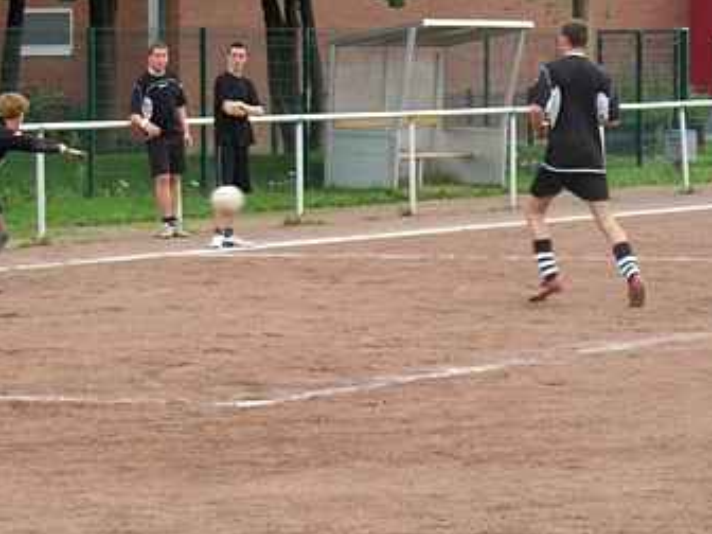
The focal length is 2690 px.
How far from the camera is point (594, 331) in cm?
1648

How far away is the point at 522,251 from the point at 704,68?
119ft

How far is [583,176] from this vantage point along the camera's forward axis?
18.3 metres

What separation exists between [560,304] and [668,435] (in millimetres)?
6264

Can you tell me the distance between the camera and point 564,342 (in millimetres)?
15924

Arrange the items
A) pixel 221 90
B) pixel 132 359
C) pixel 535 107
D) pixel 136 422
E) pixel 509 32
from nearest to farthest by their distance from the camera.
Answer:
pixel 136 422, pixel 132 359, pixel 535 107, pixel 221 90, pixel 509 32

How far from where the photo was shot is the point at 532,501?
10307 mm

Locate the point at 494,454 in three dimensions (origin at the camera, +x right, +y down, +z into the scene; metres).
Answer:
(0.59, 0.80, 11.52)

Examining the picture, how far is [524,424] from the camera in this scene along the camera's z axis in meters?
12.4

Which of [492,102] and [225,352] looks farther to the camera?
[492,102]

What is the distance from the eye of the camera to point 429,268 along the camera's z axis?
70.5 feet

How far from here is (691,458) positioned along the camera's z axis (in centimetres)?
1133

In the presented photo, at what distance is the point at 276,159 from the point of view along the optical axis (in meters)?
33.5

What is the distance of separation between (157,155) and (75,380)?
10410 millimetres

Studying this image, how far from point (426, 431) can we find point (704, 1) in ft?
170

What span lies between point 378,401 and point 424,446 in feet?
5.05

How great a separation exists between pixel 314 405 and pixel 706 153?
92.5 feet

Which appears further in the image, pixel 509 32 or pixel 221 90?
pixel 509 32

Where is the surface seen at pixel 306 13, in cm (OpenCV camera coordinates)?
(-74, -375, 3980)

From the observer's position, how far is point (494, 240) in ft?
80.4

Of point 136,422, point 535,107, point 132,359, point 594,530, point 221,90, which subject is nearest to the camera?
point 594,530

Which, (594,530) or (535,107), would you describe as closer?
(594,530)

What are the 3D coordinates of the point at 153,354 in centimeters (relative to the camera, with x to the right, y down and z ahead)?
(-117, 51, 1558)
